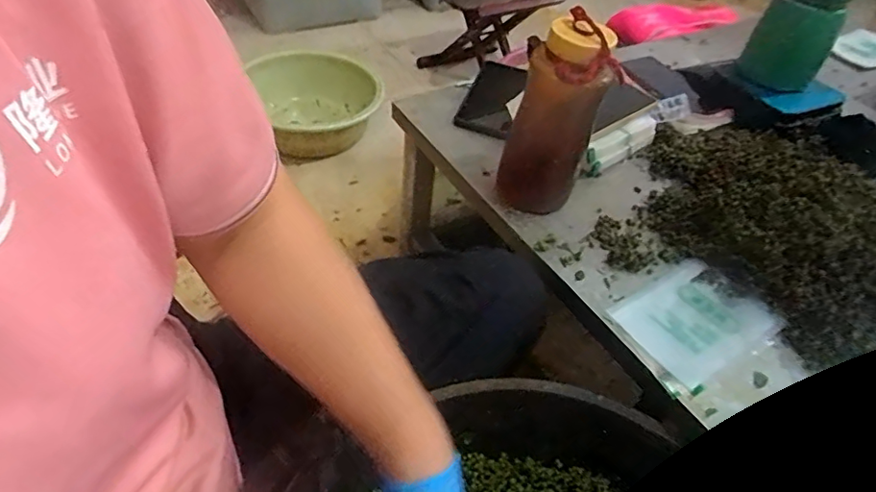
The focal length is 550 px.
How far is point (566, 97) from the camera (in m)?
0.546
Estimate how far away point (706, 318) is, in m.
0.523
